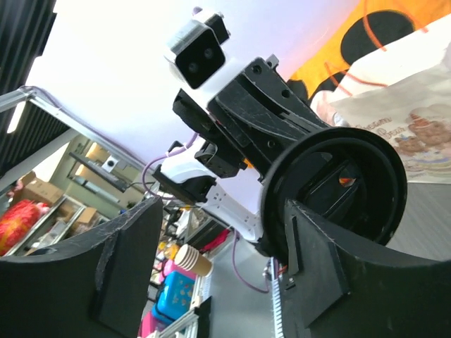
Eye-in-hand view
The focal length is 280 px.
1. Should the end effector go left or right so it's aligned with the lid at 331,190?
right
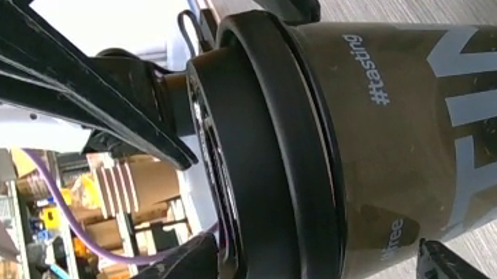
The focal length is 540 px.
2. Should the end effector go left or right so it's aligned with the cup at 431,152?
right
